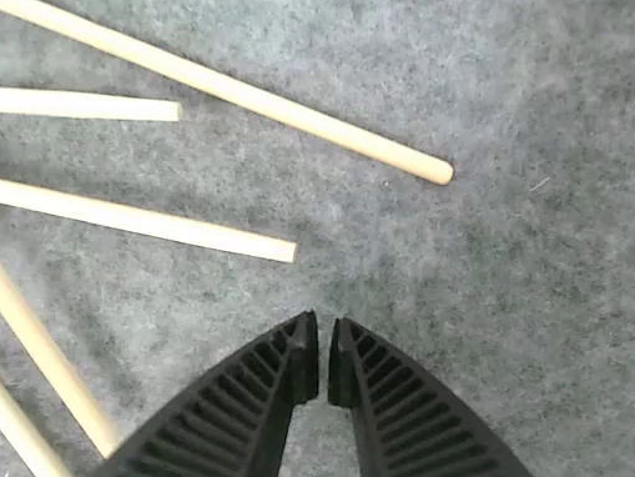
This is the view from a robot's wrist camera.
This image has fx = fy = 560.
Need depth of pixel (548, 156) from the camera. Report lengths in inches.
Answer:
5.3 inches.
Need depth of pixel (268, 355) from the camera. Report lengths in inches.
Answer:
4.6 inches.
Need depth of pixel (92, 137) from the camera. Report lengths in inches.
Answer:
5.8 inches.
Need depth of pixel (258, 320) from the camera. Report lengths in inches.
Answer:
5.4 inches.
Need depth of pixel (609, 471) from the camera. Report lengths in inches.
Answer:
5.0 inches.
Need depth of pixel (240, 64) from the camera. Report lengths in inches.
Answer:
5.7 inches.
